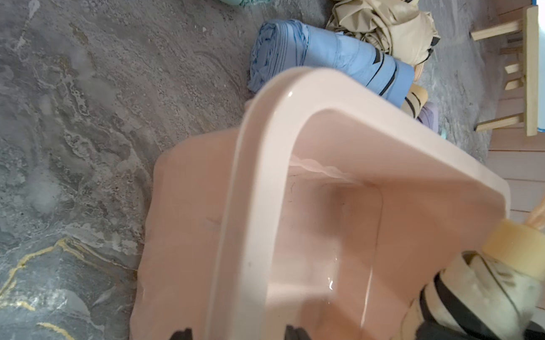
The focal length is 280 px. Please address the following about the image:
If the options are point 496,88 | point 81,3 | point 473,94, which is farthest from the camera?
point 496,88

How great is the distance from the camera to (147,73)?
0.186m

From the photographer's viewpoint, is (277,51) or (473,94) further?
(473,94)

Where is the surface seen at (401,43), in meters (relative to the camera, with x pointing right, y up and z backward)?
(0.117, 0.109, -0.282)

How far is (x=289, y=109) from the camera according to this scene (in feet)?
0.292

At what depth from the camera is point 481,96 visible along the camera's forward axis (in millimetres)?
662

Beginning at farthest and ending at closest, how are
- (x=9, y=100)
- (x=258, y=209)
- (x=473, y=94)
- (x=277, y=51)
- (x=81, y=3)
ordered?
1. (x=473, y=94)
2. (x=277, y=51)
3. (x=81, y=3)
4. (x=9, y=100)
5. (x=258, y=209)

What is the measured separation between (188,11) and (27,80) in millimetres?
114

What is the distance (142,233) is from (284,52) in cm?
16.1

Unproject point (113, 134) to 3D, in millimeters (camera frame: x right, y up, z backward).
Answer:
(-104, 22, -173)

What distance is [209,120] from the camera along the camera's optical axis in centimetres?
22.1

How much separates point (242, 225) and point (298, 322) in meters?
0.240

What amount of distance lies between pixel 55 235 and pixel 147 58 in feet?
0.400

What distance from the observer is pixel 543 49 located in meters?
0.552

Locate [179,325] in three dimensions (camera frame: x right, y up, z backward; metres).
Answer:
(-0.044, -0.069, -0.126)

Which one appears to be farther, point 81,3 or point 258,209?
point 81,3

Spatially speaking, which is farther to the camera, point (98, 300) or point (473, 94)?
point (473, 94)

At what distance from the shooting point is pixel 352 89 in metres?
0.110

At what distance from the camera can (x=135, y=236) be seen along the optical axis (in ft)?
0.613

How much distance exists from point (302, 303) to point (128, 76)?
247 mm

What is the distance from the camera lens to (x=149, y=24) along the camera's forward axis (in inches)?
7.29

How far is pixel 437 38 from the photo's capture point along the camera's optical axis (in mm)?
363

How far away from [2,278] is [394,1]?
0.357m
